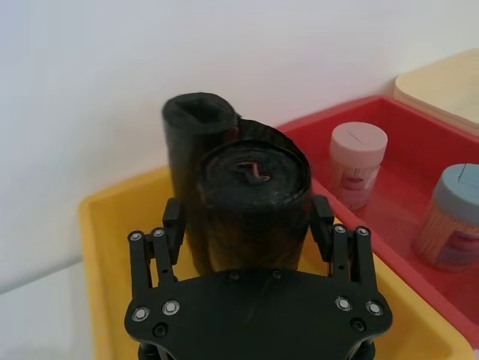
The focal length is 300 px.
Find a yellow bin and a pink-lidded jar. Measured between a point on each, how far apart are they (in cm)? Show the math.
Yellow bin: pixel (130, 205), depth ≈ 27.5 cm
Pink-lidded jar: pixel (358, 142), depth ≈ 27.8 cm
Offset in the image plane ≈ 22.2 cm
Depth offset = 27.8 - 27.5 = 0.3 cm
Straight-line distance = sqrt(offset in the image plane^2 + depth offset^2) = sqrt(22.2^2 + 0.3^2) = 22.2 cm
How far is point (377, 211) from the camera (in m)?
0.32
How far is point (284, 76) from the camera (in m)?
0.31
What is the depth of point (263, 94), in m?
0.30
